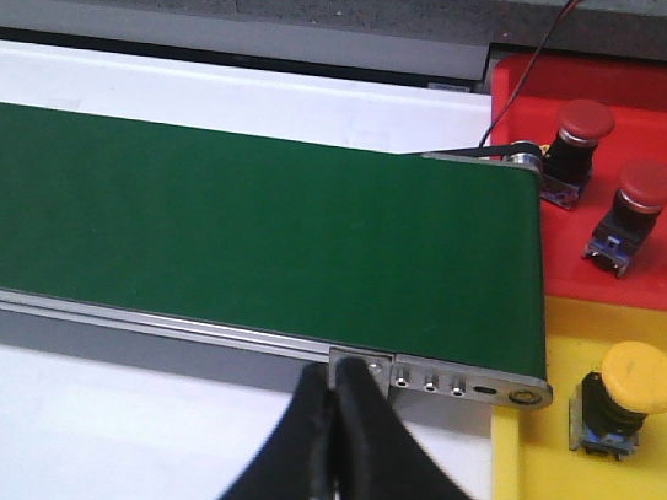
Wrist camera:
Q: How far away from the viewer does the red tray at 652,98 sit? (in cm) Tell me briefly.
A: 52.1cm, roughly.
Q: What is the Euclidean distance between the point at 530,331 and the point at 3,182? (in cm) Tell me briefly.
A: My estimate is 32.9cm.
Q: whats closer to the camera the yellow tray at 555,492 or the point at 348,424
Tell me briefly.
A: The point at 348,424 is nearer.
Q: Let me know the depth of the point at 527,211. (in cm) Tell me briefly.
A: That's 36.9cm.
